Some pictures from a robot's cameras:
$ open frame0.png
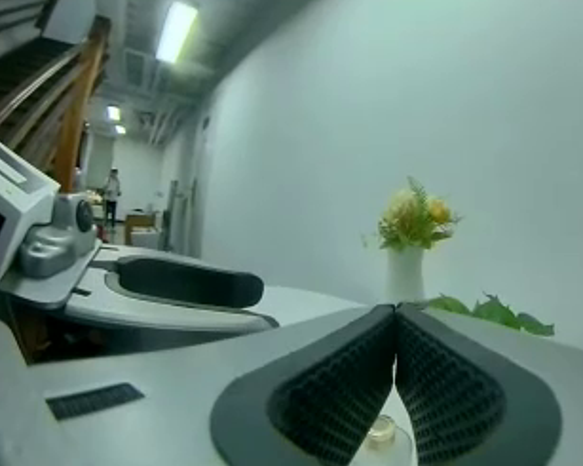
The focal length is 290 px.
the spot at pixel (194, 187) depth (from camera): 3.16 m.
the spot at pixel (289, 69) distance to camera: 1.36 m.
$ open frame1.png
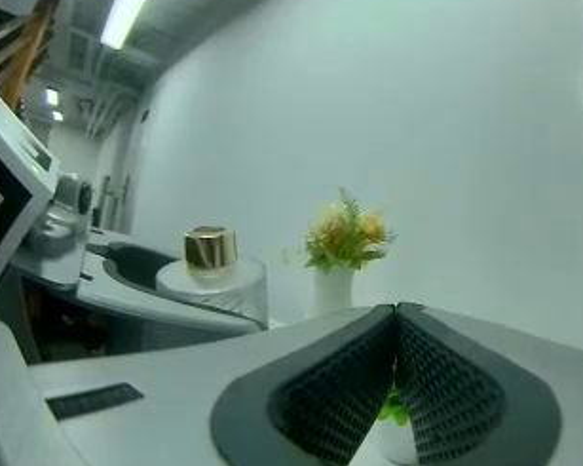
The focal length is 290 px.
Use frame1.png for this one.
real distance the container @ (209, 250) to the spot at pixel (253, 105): 1.07 m.
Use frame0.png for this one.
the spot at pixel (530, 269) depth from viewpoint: 0.43 m.
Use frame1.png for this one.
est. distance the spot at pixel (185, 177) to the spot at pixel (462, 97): 1.47 m.
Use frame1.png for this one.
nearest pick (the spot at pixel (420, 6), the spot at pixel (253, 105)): The spot at pixel (420, 6).
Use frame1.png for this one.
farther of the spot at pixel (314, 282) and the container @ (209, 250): The spot at pixel (314, 282).
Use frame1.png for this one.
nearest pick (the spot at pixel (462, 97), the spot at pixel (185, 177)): The spot at pixel (462, 97).
